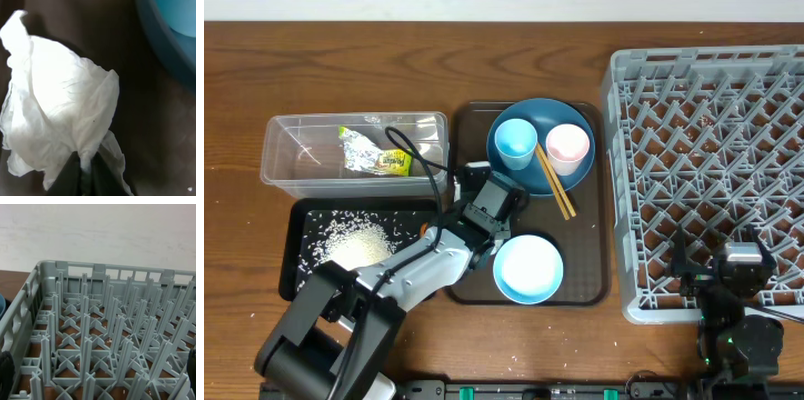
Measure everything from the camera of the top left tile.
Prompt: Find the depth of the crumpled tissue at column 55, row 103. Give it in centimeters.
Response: 9.9 centimeters

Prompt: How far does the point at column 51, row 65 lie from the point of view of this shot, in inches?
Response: 4.0 inches

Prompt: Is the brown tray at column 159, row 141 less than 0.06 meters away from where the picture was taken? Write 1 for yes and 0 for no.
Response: 0

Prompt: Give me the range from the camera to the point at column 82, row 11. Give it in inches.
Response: 4.8 inches

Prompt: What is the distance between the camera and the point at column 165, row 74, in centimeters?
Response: 12.4 centimeters

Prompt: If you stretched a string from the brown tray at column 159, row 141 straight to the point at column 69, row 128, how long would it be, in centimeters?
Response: 6.0 centimeters

